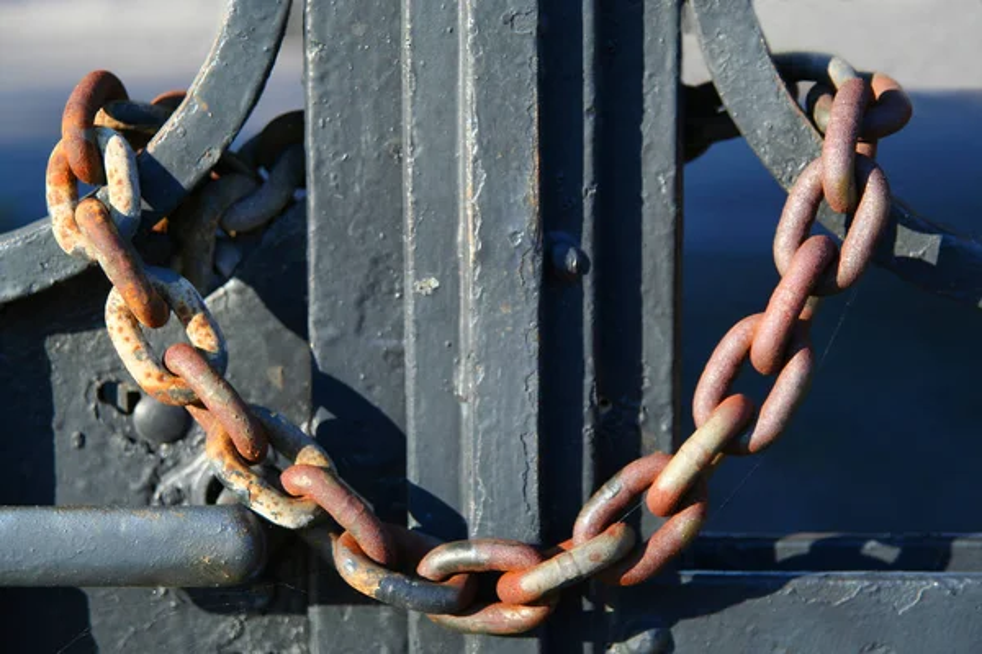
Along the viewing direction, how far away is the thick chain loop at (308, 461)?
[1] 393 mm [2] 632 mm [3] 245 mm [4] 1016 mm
[2]
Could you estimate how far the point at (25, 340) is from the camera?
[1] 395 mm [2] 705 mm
[2]
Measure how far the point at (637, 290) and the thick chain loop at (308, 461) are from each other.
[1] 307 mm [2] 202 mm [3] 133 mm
[3]
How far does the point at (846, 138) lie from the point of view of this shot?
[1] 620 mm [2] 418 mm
[1]
